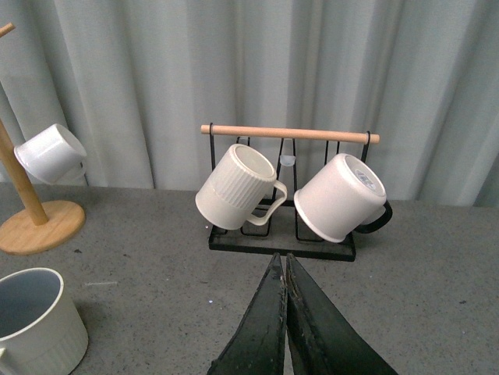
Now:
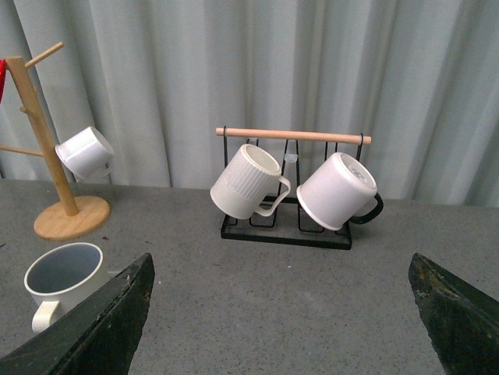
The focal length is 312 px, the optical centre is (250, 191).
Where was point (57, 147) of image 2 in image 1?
[16, 148]
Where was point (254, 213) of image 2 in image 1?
[246, 222]
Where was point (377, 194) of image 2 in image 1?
[387, 202]
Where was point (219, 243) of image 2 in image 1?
[207, 255]
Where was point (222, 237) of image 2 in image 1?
[210, 248]
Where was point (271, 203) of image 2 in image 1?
[266, 208]
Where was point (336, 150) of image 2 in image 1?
[338, 149]
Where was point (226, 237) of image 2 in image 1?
[215, 248]
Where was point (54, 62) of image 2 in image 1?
[11, 48]
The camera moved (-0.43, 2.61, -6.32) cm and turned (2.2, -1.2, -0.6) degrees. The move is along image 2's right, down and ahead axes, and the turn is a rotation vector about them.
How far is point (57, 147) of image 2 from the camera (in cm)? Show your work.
In image 1: (16, 148)
Lens distortion: small
Corrected for the turn = (16, 148) rotated by (-2.2, 1.2, 0.6) degrees = (27, 158)
Disparity in x = 27 - 57 = -30 px
Pixels from centre = 27 - 250 = -223 px
Depth = (focal length · move right - pixels from centre · move ahead) / disparity = (312 · (-0.43) - (-223) · (-6.32)) / (-30) = (-134.16 - 1409.36) / (-30) = -1543.52 / (-30) = 51.5 cm
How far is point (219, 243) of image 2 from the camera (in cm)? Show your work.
In image 1: (207, 255)
Lens distortion: small
Corrected for the turn = (207, 255) rotated by (-2.2, 1.2, 0.6) degrees = (213, 267)
Disparity in y = 267 - 243 = 24 px
Pixels from centre = 267 - 191 = 76 px
Depth = (focal length · move down - pixels from centre · move ahead) / disparity = (312 · 2.61 - 76 · (-6.32)) / 24 = (814.32 - (-480.32)) / 24 = 1294.64 / 24 = 53.9 cm
